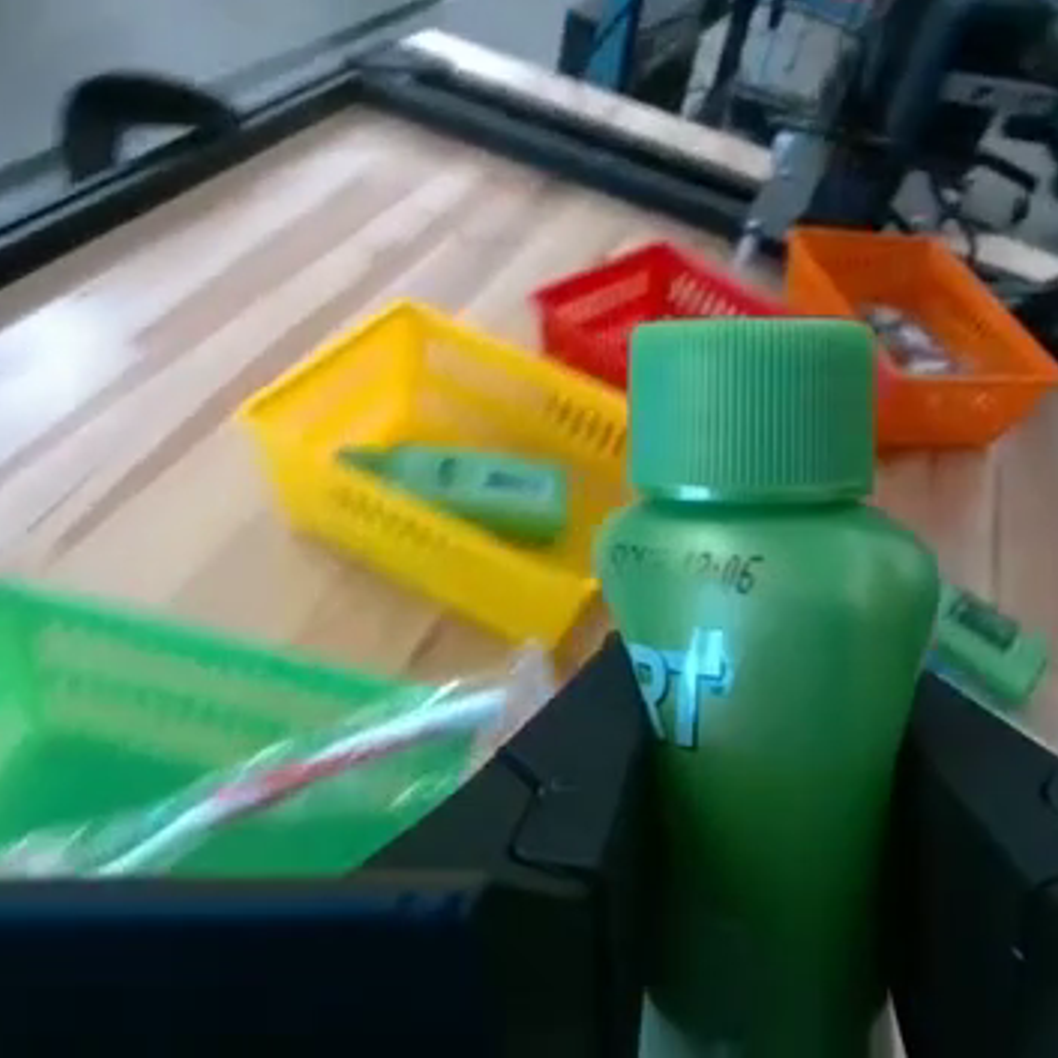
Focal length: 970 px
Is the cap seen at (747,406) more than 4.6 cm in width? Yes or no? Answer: no
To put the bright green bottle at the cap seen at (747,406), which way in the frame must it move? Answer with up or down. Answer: up
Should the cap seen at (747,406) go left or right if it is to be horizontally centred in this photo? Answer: left
